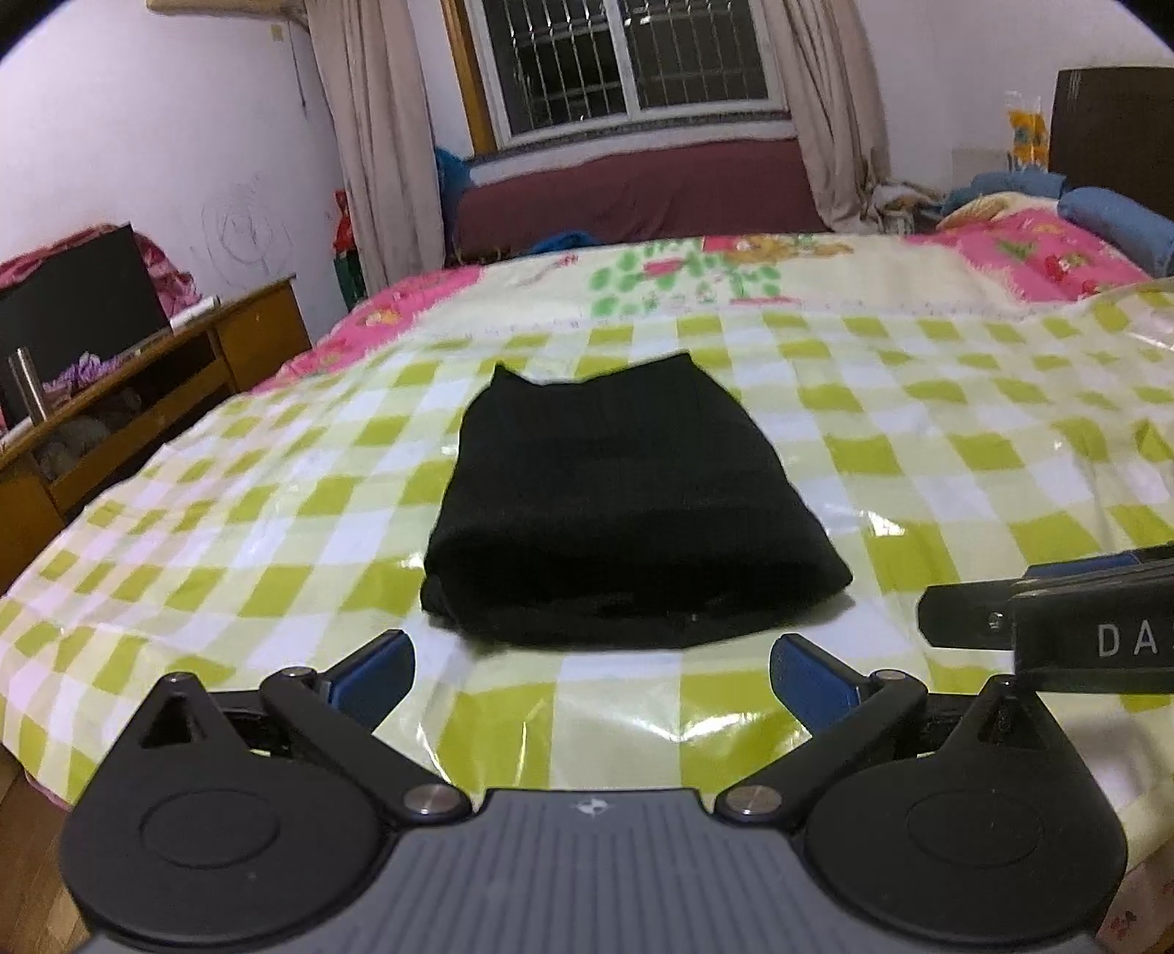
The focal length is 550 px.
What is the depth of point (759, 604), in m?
0.25
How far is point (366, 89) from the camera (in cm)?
171.1
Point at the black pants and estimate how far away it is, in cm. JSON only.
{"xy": [624, 507], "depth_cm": 25.6}
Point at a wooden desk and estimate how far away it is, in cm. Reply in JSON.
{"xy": [147, 382], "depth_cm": 105.8}
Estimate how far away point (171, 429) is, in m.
1.02
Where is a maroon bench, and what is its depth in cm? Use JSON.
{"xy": [646, 191], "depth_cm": 187.4}
